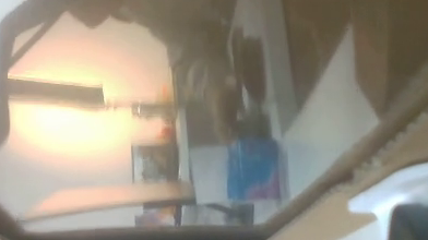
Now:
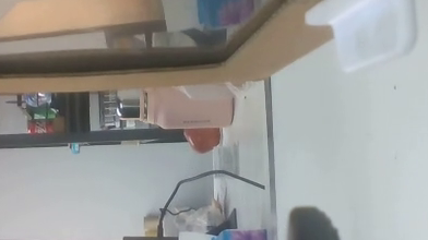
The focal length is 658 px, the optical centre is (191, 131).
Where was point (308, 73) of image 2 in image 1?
out of view
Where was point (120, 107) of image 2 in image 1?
out of view
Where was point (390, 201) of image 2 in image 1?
out of view
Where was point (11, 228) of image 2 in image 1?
out of view
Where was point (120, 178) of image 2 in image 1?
out of view
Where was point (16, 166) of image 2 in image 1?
out of view
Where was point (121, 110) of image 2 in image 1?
out of view
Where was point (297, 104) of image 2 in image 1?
out of view
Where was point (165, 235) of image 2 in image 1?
out of view
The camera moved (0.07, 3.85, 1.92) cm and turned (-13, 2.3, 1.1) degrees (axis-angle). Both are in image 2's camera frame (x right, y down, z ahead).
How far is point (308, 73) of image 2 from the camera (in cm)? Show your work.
Match in image 1: out of view, so can't triangulate
Depth by eye ≈ 72.8 cm
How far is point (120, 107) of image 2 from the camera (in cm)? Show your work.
Match in image 1: out of view, so can't triangulate
Depth by eye ≈ 124.6 cm
